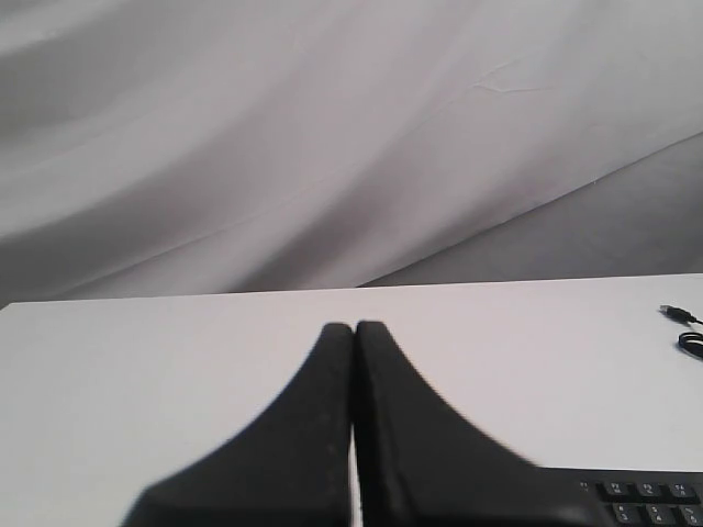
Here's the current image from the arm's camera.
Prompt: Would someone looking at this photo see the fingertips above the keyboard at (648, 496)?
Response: Yes.

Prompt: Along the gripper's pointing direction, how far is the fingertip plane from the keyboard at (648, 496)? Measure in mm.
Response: 100 mm.

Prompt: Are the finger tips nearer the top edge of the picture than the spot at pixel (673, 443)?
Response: Yes.

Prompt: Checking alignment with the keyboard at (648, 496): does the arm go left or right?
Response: Right.

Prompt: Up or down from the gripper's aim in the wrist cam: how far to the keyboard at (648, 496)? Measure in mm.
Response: Down 135 mm.

